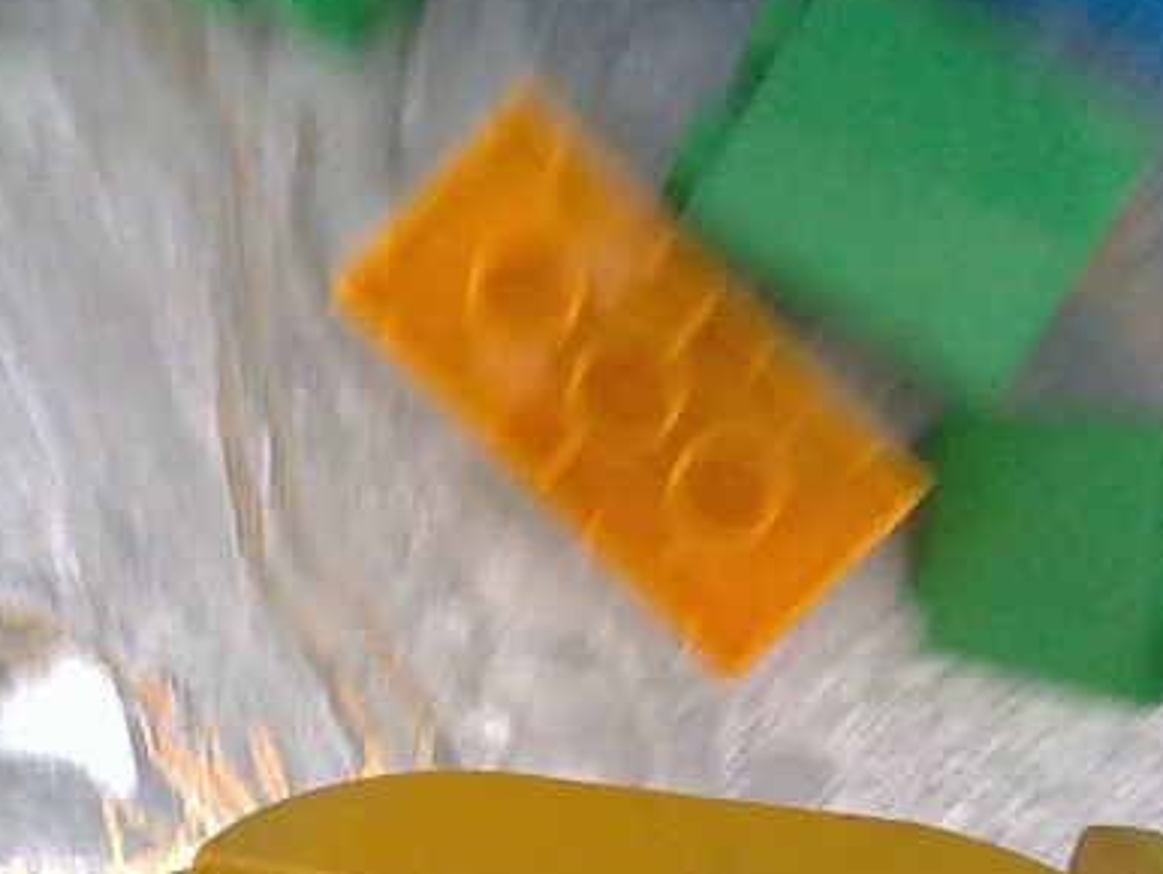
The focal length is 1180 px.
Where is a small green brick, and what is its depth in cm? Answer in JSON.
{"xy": [1086, 550], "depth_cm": 12.9}
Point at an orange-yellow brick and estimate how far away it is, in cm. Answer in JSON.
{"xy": [537, 287], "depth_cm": 13.2}
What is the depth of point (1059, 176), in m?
0.120
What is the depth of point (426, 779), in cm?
8.7
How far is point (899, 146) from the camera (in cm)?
12.0
